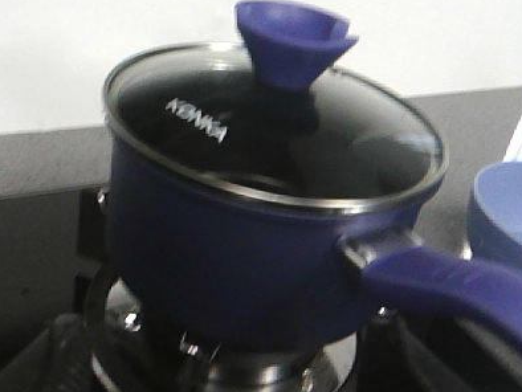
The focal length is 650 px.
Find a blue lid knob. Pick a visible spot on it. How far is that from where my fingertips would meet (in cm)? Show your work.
Where the fingertips would meet: at (229, 363), depth ≈ 11.6 cm
Blue lid knob: at (288, 52), depth ≈ 27.6 cm
Forward = object depth - fingertip depth = 27.6 - 11.6 = 16.0 cm
Right of the fingertips ≈ 2.4 cm
Down from the fingertips ≈ -8.6 cm
Total distance = √(forward² + right² + down²) = √(16.0² + 2.4² + (-8.6)²) = 18.3 cm
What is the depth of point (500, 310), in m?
0.203
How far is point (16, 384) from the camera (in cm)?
8.5
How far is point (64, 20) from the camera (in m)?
0.521
